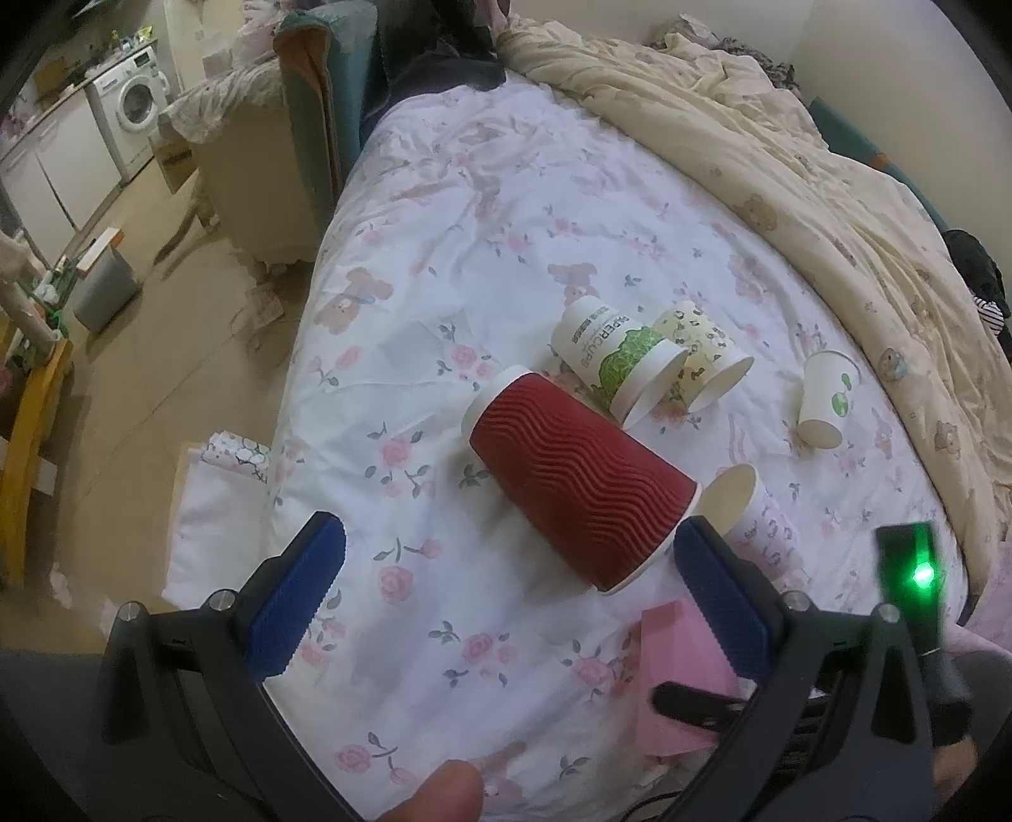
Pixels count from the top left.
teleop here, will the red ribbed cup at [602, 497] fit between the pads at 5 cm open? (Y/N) N.
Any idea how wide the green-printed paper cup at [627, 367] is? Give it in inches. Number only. 2.3
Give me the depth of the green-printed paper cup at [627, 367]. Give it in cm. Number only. 23.8
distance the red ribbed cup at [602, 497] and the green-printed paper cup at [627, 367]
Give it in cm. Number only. 9.3
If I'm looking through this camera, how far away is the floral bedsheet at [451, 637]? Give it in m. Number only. 0.192
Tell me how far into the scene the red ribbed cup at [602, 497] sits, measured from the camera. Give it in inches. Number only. 7.3
